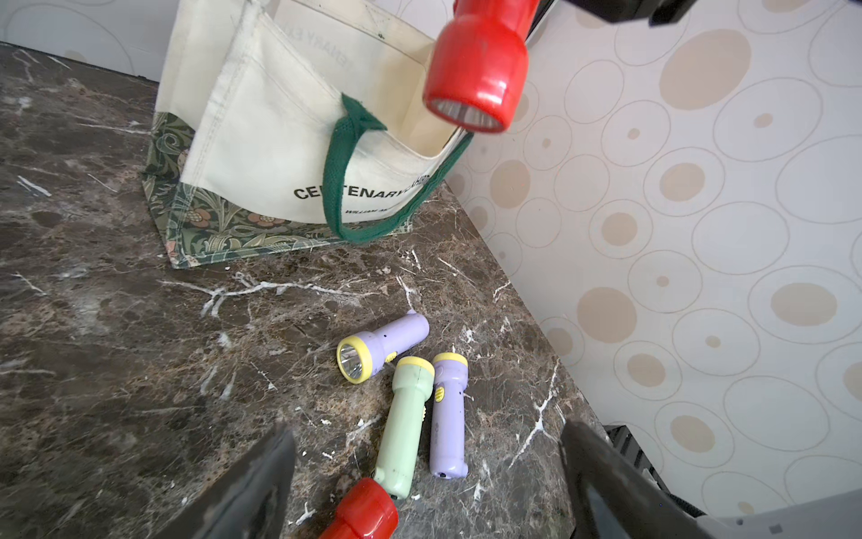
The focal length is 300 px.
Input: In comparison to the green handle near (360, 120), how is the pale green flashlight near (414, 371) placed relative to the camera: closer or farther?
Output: farther
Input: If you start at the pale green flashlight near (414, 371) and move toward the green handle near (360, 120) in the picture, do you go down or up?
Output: up
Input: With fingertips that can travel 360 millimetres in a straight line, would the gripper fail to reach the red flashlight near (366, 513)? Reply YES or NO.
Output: NO
